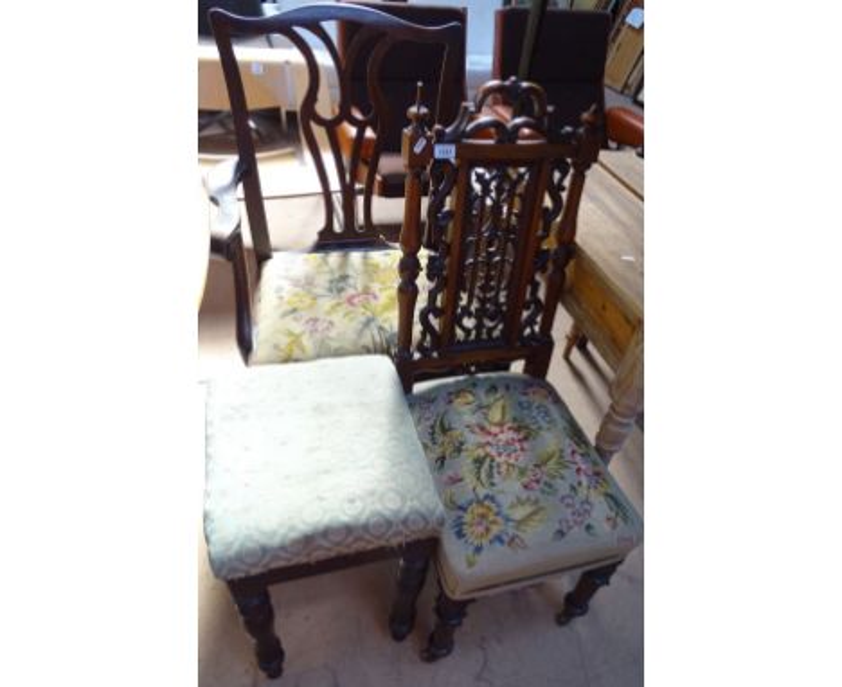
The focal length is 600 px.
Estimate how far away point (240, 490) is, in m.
0.909
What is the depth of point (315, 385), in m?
1.057
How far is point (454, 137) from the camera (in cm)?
90.3
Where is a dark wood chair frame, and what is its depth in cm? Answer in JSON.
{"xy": [493, 256], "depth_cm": 106.5}
